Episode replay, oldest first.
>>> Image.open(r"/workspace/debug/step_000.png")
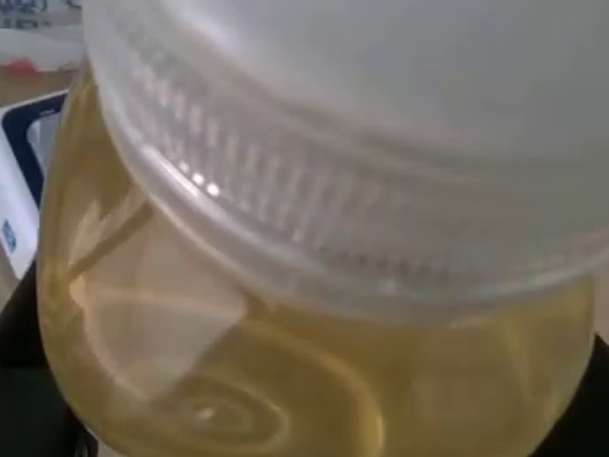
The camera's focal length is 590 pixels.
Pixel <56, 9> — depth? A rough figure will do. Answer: 44cm
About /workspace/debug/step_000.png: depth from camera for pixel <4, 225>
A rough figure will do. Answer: 33cm
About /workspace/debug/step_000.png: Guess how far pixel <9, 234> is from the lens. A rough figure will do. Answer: 33cm
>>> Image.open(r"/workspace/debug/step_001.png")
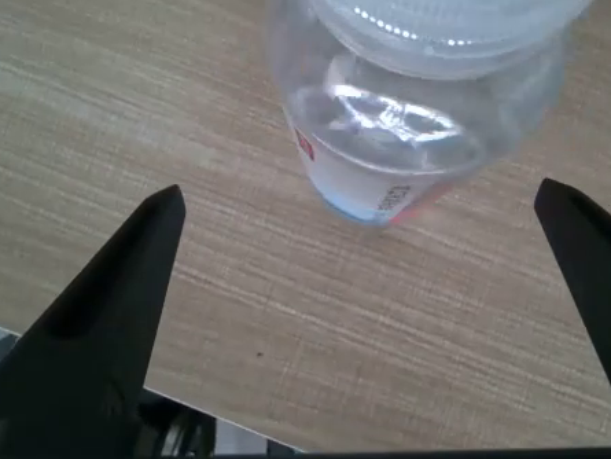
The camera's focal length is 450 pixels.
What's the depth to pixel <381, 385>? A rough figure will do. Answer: 23cm
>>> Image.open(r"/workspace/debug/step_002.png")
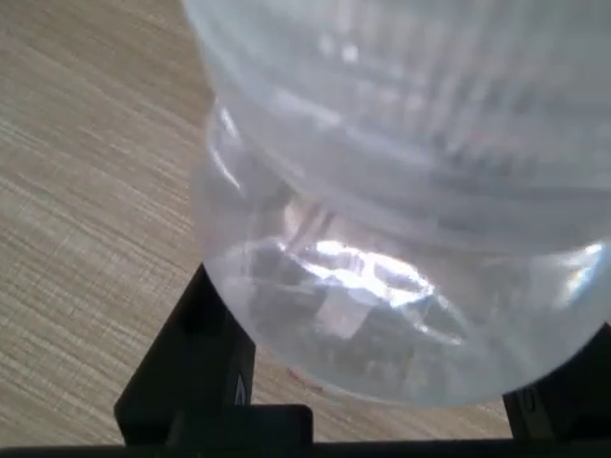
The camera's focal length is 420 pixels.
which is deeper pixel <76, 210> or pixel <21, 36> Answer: pixel <21, 36>
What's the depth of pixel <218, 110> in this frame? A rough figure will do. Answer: 24cm
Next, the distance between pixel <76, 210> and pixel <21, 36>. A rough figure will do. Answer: 12cm
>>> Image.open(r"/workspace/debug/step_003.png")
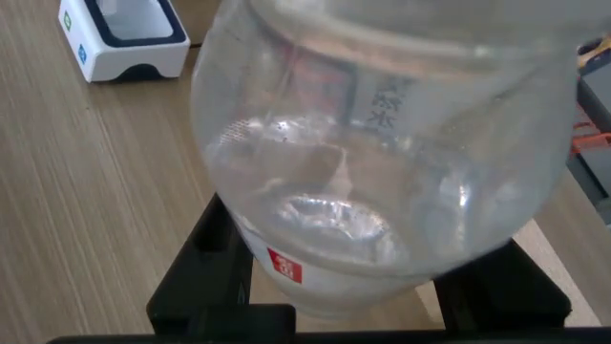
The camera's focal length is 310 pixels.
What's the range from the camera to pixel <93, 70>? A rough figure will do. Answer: 34cm
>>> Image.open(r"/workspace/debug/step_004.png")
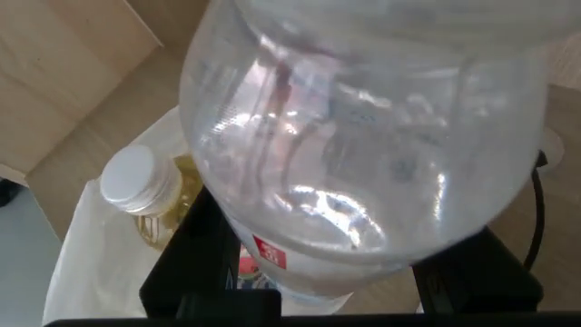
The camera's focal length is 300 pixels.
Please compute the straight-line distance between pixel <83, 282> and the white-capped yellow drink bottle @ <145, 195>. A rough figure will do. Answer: 13cm
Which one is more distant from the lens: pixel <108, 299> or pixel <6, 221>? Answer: pixel <6, 221>
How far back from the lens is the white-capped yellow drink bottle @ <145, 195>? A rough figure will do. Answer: 16cm
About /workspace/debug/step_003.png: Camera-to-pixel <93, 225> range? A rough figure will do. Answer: 30cm
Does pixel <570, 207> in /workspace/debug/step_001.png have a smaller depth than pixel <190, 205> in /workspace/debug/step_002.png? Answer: yes
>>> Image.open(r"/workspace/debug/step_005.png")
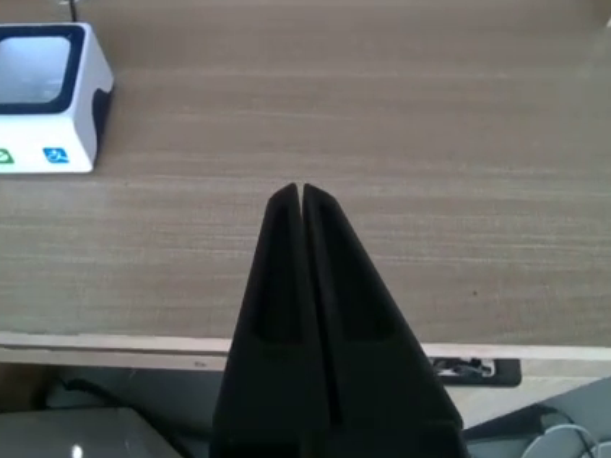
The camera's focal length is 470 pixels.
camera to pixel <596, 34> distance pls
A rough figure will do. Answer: 53cm
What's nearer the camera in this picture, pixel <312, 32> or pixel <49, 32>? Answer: pixel <49, 32>
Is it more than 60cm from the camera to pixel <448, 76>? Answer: no
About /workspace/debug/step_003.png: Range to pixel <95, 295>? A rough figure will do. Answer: 28cm
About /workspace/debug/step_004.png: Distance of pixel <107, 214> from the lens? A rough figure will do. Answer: 23cm
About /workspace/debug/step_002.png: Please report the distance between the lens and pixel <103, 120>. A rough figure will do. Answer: 23cm
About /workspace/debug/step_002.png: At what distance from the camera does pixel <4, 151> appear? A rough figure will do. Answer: 23cm
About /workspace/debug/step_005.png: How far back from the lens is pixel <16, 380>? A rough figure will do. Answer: 89cm
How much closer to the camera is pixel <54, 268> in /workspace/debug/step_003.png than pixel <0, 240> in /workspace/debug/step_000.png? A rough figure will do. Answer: 8cm
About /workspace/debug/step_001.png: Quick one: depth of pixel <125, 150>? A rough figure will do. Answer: 25cm
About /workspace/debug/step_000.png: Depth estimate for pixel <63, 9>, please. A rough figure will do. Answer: 44cm
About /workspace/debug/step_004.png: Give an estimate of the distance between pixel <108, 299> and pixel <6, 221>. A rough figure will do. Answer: 170cm
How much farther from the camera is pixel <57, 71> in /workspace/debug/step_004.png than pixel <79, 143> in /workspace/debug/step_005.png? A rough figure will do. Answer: 12cm
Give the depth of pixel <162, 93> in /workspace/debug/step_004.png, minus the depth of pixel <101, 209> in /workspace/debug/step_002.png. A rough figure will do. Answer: 28cm
